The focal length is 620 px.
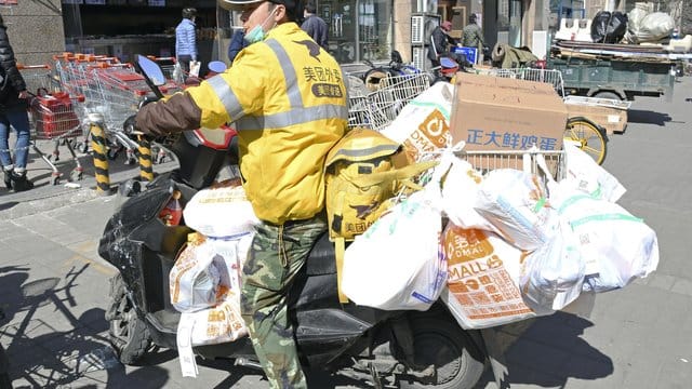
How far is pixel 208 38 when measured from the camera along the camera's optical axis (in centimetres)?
1370

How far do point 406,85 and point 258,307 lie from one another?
2861mm

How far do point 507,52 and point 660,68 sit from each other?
116 inches

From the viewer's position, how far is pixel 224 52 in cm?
1300

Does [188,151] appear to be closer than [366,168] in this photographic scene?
No

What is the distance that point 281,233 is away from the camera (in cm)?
278

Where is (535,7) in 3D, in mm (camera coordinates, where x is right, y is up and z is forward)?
(7640, 7553, 24922)

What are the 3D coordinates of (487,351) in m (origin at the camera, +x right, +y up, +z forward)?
(0.68, -0.76, 2.98)

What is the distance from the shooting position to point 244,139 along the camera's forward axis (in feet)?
8.77

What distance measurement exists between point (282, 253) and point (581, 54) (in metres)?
10.9

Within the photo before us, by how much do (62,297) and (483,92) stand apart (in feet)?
11.0

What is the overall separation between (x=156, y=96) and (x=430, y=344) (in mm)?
1826

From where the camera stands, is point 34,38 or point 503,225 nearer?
point 503,225

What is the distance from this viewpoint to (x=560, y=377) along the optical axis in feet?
11.5

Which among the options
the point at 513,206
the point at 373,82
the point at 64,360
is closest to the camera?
the point at 513,206

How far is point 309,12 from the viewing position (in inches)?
384

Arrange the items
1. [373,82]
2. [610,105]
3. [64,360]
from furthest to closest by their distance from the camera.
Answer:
[610,105] → [373,82] → [64,360]

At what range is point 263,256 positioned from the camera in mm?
2783

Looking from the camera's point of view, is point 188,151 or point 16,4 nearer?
point 188,151

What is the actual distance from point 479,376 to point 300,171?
4.47 ft

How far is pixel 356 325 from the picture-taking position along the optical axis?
287 centimetres

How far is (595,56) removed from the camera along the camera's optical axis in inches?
469

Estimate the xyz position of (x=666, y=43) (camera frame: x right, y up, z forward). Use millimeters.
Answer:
(6263, 2947, 12094)
